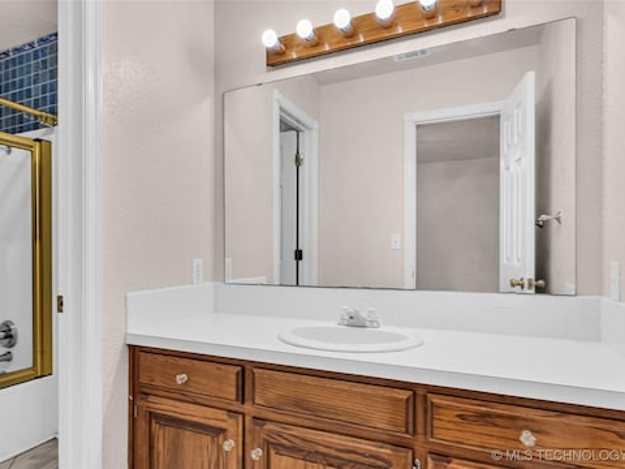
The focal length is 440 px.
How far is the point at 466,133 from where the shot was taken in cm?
170

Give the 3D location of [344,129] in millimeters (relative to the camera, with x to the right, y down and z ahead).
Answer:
(131, -447, 1878)

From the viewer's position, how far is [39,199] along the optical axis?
240cm

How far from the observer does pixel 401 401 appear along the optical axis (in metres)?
1.17

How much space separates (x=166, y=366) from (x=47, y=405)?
1.37 meters

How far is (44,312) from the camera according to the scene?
242 cm

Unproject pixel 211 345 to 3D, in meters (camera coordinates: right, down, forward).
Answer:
(-0.33, 0.36, 1.38)

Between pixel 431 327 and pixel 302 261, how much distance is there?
0.60 metres

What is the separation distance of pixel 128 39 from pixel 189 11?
1.48 feet

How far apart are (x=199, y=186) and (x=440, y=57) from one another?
1.13 m

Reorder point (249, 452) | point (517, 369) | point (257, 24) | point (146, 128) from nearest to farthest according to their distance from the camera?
point (517, 369)
point (249, 452)
point (146, 128)
point (257, 24)

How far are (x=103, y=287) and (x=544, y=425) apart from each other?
1327 millimetres

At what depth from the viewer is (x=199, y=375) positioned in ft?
4.63

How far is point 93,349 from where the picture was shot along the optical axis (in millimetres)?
1415

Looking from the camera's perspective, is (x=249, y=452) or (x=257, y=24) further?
(x=257, y=24)

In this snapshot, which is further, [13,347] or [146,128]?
[13,347]

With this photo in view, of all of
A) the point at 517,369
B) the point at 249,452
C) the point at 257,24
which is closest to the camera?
the point at 517,369

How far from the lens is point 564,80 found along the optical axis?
1556mm

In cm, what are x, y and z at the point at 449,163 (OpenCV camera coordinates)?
(52, -27, 173)

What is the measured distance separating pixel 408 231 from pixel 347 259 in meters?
0.28

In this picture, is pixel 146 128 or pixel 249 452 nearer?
pixel 249 452

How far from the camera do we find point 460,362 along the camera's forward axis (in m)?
1.19

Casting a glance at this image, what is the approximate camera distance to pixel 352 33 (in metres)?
1.83
